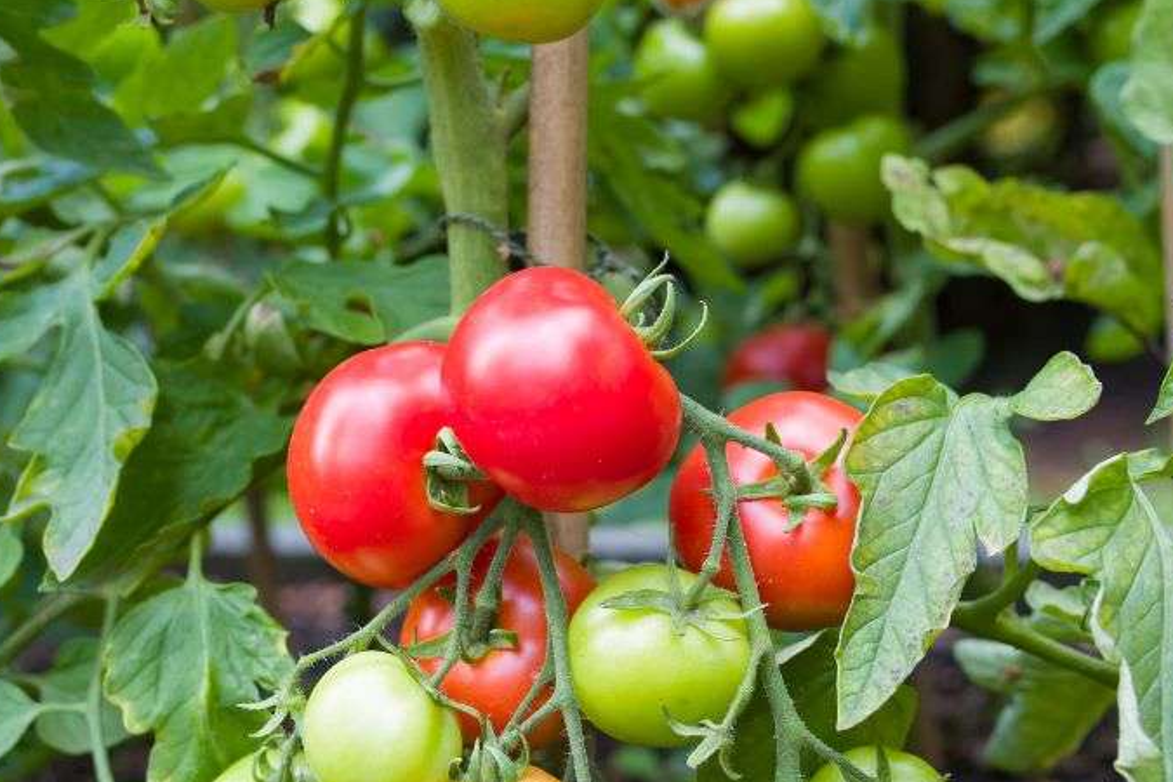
Camera distance of the red tomato at <558, 391>? A rough figure will do. ~80 centimeters.
Does a 4 centimeters opening suffice to grasp the red tomato at <558, 391> across its width? (Y/N) N.
Quick one: depth of the cluster of red tomatoes at <459, 683>? A rough figure will do. ~85 centimeters.
